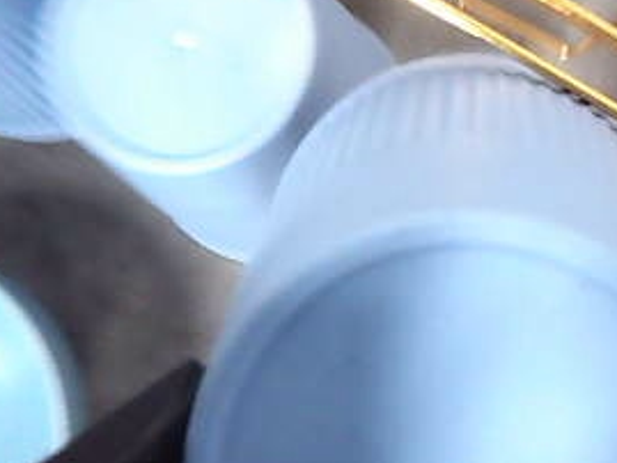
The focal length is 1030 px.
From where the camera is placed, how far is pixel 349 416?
0.338ft

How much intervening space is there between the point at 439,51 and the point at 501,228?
0.851ft

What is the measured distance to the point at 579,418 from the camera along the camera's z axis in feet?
0.33

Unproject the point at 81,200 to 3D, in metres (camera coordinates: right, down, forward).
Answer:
(-0.077, -0.011, 0.372)

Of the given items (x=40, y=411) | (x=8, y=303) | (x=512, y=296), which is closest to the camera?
(x=512, y=296)

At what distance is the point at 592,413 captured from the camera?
0.10m

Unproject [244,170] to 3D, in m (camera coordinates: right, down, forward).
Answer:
(-0.013, -0.013, 0.222)

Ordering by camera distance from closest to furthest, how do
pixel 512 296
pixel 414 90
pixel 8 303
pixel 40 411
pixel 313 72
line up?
pixel 512 296
pixel 414 90
pixel 313 72
pixel 8 303
pixel 40 411

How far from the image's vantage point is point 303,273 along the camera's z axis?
100 mm

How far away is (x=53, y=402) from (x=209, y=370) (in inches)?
8.98

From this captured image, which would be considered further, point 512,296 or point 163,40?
point 163,40

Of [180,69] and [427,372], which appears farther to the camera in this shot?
[180,69]

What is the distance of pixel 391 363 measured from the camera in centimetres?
10.1

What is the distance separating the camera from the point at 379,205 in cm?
10.2

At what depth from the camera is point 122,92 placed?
0.22 metres

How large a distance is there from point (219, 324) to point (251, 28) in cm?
17.0

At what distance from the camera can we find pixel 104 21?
219 millimetres

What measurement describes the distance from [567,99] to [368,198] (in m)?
0.04

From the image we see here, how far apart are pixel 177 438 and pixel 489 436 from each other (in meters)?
0.03

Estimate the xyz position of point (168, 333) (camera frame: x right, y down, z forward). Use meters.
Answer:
(-0.047, 0.034, 0.370)

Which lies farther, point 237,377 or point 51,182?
point 51,182

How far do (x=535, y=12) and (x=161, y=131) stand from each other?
0.557 ft

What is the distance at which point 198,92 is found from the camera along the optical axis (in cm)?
21.7
